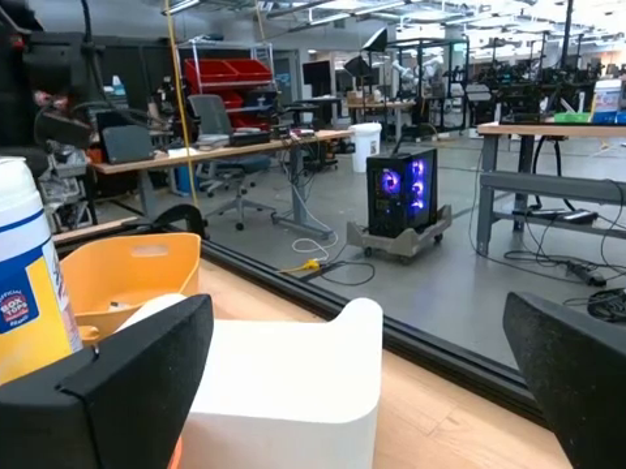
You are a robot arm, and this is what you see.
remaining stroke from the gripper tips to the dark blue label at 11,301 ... 51 mm
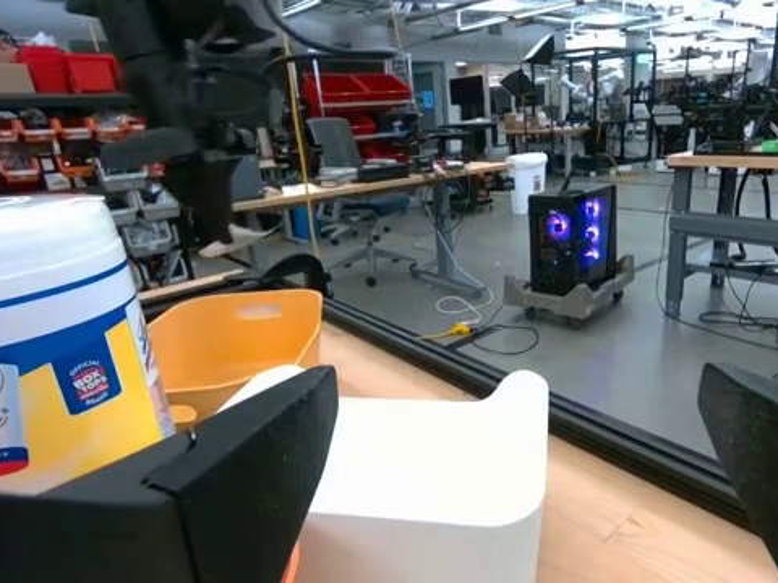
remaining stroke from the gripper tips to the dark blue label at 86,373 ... 51 mm
